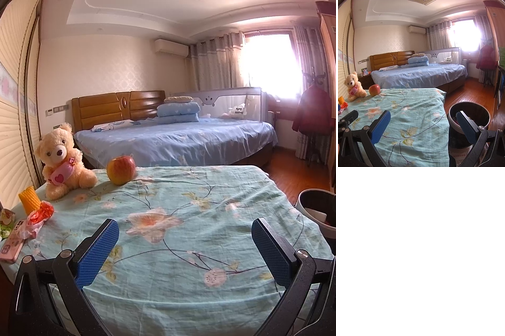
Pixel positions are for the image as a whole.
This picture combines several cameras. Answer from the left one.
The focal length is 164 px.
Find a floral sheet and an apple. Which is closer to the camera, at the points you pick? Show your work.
Floral sheet: at (181, 232), depth ≈ 26.9 cm
Apple: at (121, 170), depth ≈ 43.6 cm
Comparison: 26.9 < 43.6
Closer: floral sheet
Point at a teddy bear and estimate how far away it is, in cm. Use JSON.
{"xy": [59, 163], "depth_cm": 37.0}
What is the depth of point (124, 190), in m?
0.42
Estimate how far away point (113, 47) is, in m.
2.00
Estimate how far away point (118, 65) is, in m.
2.19
